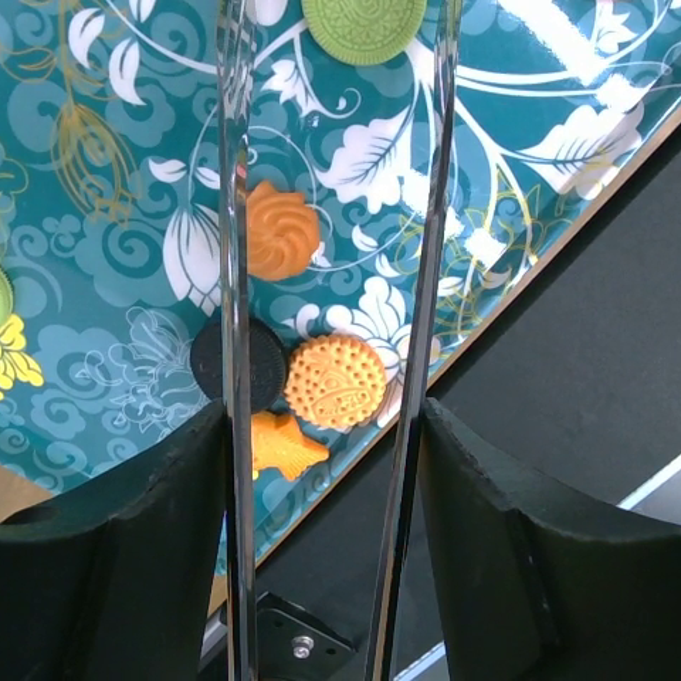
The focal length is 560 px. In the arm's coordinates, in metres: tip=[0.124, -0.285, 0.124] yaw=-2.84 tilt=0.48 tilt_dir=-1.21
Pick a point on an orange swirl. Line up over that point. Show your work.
Orange swirl: at (278, 234)
Spot straight below the gripper: (332, 289)
Error right in the picture ≈ -0.022 m
Error up in the picture ≈ 0.028 m
Picture right, in the arm's axes = (cos(yaw), sin(yaw)) = (cos(-2.84), sin(-2.84)) = (-0.955, -0.297)
Picture up, in the arm's axes = (-sin(yaw), cos(yaw)) = (0.297, -0.955)
Move = error right * picture right + error up * picture up = -0.022 * (-0.955, -0.297) + 0.028 * (0.297, -0.955) = (0.029, -0.020) m
New position = tip + move = (0.124, -0.285) + (0.029, -0.020) = (0.153, -0.305) m
Distance to move = sqrt(0.029^2 + (-0.020)^2) = 0.035 m
Lined up before moving (within 0.02 m)? 0.035 >= 0.02, so no
